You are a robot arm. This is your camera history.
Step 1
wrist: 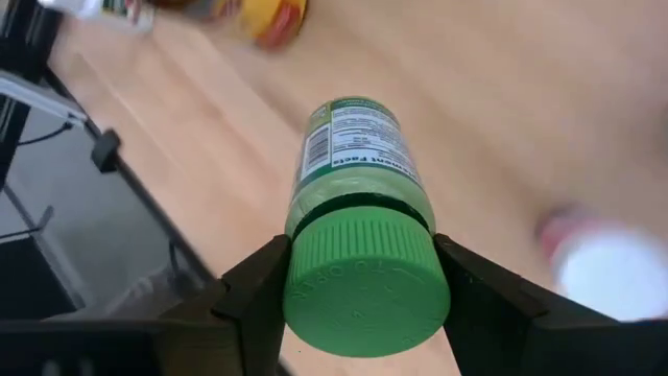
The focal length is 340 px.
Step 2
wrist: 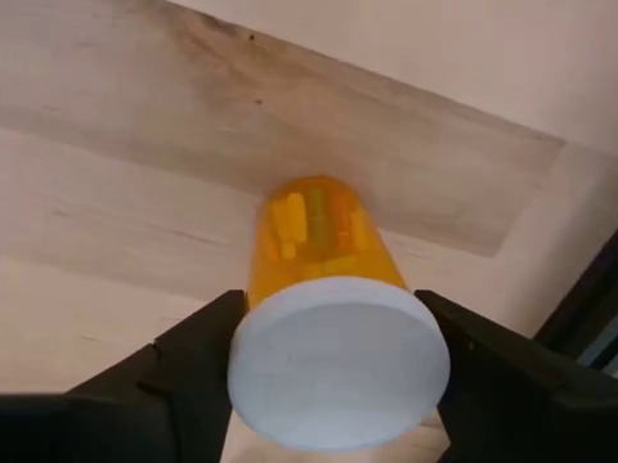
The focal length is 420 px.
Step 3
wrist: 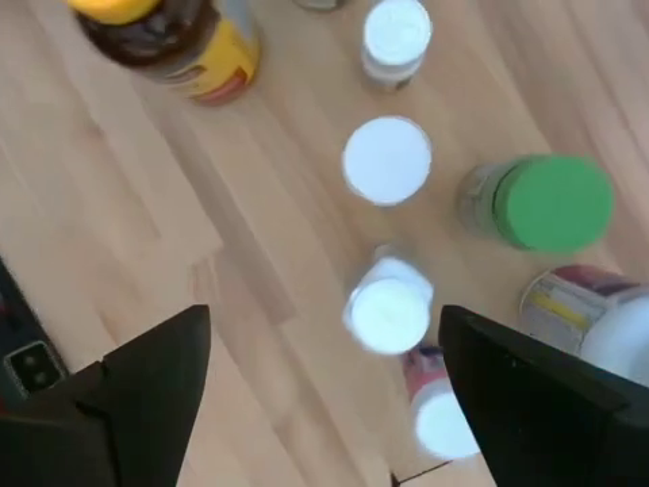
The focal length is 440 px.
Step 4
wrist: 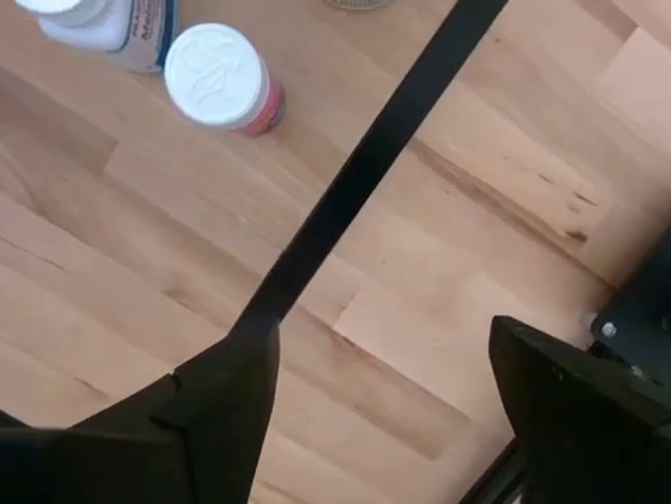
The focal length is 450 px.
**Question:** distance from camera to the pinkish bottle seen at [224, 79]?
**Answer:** 0.180m.

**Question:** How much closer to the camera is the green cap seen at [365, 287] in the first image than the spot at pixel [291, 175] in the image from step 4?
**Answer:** 0.223m.

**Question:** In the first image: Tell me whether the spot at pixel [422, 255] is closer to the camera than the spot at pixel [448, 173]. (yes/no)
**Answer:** Yes.

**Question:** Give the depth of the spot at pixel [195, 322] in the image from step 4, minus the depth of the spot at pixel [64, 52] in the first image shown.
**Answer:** -0.128m.

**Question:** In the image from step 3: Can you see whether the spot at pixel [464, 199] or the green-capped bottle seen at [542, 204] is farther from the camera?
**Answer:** The spot at pixel [464, 199].

